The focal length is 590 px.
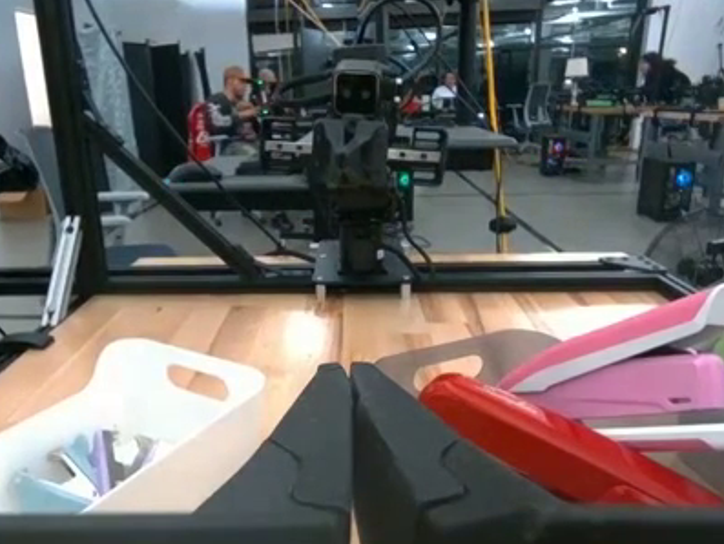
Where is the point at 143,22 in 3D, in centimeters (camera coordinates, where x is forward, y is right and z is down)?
(502.3, -191.6, -217.8)

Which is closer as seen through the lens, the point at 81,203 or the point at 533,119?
the point at 81,203

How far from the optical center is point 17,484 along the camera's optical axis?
0.334m

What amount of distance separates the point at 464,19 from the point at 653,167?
10.790 ft

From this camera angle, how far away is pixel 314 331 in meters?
0.642

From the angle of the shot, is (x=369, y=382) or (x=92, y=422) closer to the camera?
(x=369, y=382)

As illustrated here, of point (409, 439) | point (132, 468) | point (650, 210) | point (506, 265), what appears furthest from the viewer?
point (650, 210)

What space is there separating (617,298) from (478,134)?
69.1cm

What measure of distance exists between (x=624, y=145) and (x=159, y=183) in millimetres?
5490

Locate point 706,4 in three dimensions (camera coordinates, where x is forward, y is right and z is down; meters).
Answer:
(5.035, 2.699, -2.109)

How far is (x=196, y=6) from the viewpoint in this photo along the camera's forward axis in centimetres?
504.4

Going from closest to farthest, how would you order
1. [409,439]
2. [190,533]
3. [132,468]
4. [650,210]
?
[190,533] → [409,439] → [132,468] → [650,210]

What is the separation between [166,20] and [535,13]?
124.77 inches

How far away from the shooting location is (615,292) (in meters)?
0.769

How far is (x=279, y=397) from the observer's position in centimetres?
50.3

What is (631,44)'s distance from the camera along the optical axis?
17.172 ft

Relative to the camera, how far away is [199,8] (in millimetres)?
5050

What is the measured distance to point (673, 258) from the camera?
2728 mm

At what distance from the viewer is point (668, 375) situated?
32.5 cm

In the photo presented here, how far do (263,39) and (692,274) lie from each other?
3930mm

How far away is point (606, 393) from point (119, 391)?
31.4 cm

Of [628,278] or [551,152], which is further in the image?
[551,152]

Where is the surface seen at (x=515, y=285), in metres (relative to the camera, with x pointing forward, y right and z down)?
(0.777, 0.191, 0.018)
